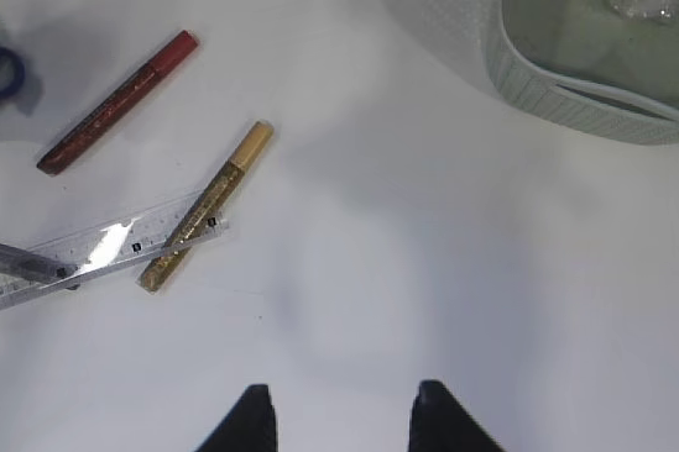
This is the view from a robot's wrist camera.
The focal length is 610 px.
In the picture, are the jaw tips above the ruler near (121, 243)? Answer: No.
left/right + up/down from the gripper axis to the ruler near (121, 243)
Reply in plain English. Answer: Aligning the claw with the ruler near (121, 243) in gripper coordinates takes 14 cm to the left and 7 cm down.
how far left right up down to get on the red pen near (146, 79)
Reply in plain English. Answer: Roughly 12 cm to the left and 2 cm up.
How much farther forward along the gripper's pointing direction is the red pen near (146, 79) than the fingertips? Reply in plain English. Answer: Approx. 31 cm.
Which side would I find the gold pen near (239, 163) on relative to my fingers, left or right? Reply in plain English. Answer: Left, judging by the image.
